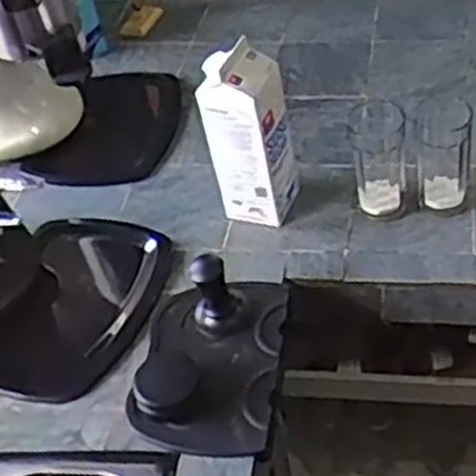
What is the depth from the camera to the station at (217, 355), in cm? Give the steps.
Edges: (220, 257), (159, 443)
Physical span parallel to the image plane ≈ 20.0 cm
Span in pixels = √((220 - 159)² + (443 - 257)²) = 196 px
Focal length ≈ 840 px
Depth = focal length · physical span / span in pixels = 840 · 20.0 / 196 = 85.7 cm
